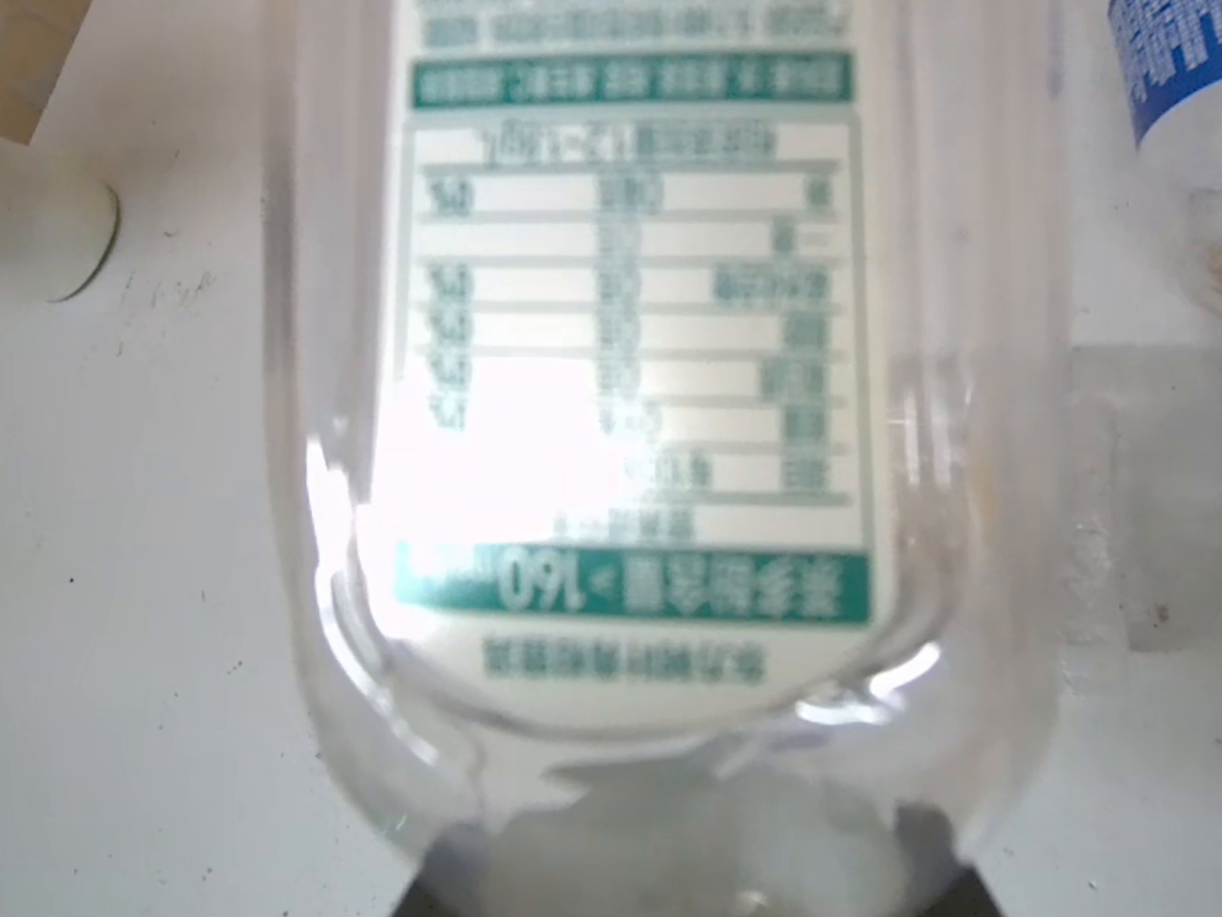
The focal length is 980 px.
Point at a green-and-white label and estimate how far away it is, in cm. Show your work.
Location: (630, 549)
Opposite edges: (395, 101), (868, 101)
Span in pixels = 868 − 395 = 473 px
Physical span ≈ 3.7 cm
Depth = focal length × physical span / span in pixels = 980 × 3.7 / 473 = 7.7 cm
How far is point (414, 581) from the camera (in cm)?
7.4
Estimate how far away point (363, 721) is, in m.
0.077
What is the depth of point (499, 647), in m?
0.072
